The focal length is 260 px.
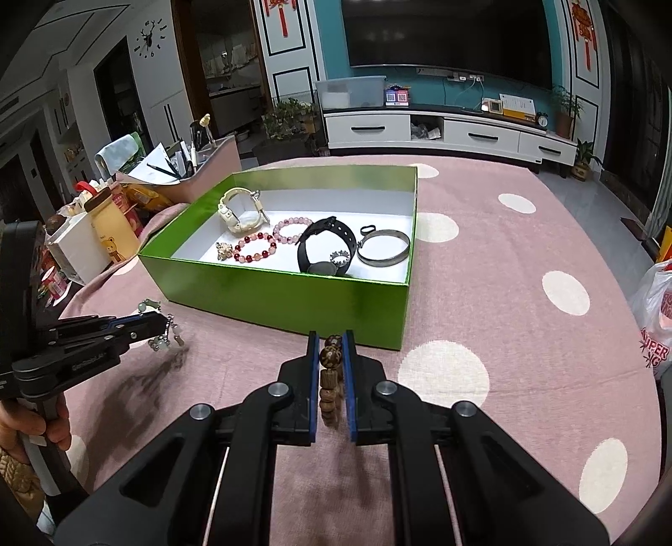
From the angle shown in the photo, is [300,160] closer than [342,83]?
Yes

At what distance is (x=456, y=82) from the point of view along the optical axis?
4.593ft

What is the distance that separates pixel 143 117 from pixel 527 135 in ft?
12.47

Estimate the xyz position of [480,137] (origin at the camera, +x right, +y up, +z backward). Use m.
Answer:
(1.038, 0.946, -1.410)

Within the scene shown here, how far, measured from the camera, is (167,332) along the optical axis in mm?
189

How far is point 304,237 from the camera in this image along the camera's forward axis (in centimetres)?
22.8

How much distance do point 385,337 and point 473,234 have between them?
0.20 meters

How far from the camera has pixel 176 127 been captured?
2094 mm

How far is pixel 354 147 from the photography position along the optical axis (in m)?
1.71

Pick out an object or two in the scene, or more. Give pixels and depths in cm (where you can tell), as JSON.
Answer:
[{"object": "cream watch", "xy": [239, 210]}, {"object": "brown wooden bead bracelet", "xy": [329, 356]}, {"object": "box", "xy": [294, 294], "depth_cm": 17.7}, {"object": "black watch", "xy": [324, 244], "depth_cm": 30.7}, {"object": "silver bangle", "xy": [384, 248]}]

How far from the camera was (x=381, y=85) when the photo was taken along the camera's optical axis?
1.37 metres

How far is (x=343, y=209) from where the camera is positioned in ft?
1.16

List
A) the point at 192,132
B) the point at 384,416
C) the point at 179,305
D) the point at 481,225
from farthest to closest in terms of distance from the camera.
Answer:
the point at 192,132 > the point at 481,225 > the point at 179,305 > the point at 384,416

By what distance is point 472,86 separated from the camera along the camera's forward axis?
1376mm

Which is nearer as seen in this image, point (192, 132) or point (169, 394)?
point (169, 394)

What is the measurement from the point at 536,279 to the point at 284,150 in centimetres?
178.2

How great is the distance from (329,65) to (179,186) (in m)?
1.83

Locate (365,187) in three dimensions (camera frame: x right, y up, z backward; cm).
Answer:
(4.3, 11.0, -31.9)
